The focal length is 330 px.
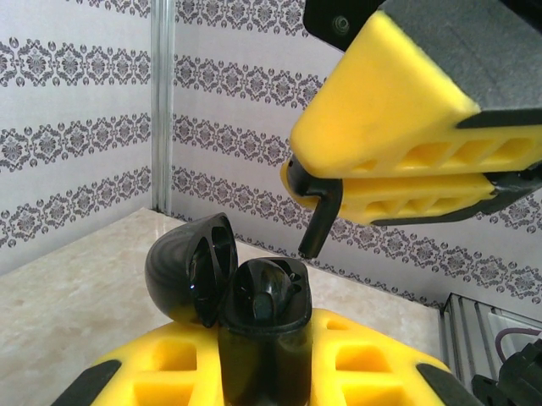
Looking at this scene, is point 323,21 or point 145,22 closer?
point 323,21

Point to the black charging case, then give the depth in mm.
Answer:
(263, 325), 64 mm

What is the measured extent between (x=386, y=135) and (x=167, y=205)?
882mm

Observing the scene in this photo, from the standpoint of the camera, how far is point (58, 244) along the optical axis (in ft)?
2.180

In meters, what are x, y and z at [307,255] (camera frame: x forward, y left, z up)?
(0.097, -0.012, -0.014)

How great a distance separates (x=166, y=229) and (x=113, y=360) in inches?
29.10

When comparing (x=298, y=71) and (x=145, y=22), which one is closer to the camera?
(x=298, y=71)

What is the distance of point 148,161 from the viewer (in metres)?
0.839

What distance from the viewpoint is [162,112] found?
0.803m

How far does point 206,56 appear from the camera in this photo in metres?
0.728

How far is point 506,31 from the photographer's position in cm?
7.6

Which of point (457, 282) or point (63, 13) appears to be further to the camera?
point (457, 282)

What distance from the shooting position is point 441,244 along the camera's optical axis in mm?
658

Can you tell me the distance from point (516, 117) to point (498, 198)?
0.049 metres

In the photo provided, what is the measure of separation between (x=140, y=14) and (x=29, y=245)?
0.513m

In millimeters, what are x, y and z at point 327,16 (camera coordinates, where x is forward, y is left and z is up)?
(154, -29, 88)

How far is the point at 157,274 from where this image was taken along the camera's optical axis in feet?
0.223

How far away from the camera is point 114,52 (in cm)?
66.2
